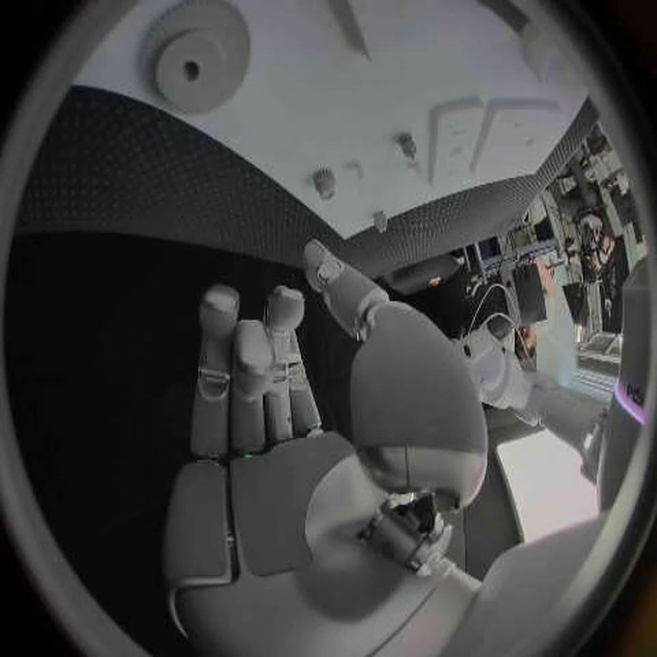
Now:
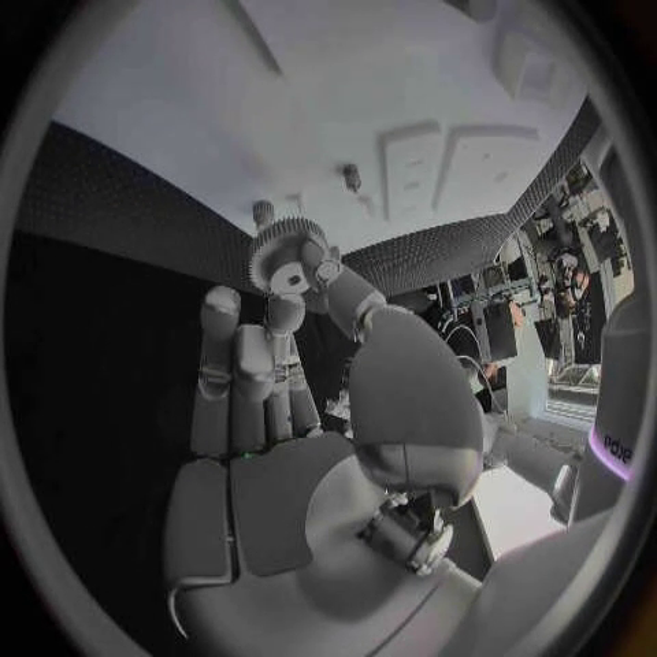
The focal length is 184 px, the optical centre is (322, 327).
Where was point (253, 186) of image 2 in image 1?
[318, 155]
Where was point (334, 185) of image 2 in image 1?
[390, 152]
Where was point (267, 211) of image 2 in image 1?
[329, 179]
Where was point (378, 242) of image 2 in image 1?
[419, 205]
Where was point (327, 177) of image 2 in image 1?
[385, 145]
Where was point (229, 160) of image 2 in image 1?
[300, 130]
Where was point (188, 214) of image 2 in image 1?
[248, 186]
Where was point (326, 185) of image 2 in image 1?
[383, 153]
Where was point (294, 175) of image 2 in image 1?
[357, 144]
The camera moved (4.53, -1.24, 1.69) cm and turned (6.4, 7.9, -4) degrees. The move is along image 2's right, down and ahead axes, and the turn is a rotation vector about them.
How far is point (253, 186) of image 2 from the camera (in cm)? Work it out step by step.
Same point in image 1: (318, 155)
Lens distortion: too large to triangulate
Depth by eye ≈ 13.9 cm
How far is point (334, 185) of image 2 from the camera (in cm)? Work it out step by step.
Same point in image 1: (390, 152)
Lens distortion: too large to triangulate
Depth by eye ≈ 15.8 cm
